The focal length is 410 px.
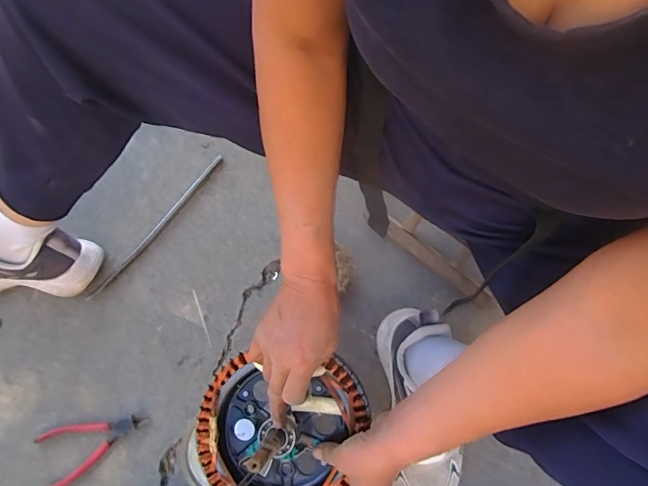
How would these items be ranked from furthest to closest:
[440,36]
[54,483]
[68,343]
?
[68,343]
[54,483]
[440,36]

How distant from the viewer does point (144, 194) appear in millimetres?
706

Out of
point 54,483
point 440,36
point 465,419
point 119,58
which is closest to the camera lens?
point 440,36

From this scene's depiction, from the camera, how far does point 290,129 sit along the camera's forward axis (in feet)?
1.164

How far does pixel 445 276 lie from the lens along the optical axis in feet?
2.028

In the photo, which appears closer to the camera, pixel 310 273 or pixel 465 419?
pixel 465 419

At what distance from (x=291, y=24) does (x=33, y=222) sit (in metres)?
0.433

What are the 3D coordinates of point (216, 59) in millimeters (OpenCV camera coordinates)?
(-104, -180, 408)

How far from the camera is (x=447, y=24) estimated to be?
18.9cm

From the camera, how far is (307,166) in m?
0.371

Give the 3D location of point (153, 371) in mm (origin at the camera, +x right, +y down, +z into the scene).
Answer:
(-246, 188, 611)

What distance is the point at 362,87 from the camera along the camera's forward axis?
38.0 cm

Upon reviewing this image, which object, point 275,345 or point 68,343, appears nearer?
point 275,345

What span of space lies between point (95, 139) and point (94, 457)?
0.428 metres

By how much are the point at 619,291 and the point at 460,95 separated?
6.30 inches

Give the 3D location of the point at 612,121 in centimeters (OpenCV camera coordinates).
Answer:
(12.1, -5.1, 16.2)

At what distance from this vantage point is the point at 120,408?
595mm

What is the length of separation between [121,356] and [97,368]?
0.034m

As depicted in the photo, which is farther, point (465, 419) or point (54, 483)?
point (54, 483)

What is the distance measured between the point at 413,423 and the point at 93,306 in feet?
1.702

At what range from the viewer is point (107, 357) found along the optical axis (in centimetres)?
61.5

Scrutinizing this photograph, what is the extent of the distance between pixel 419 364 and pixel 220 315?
1.018 feet

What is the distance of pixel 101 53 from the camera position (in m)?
0.358
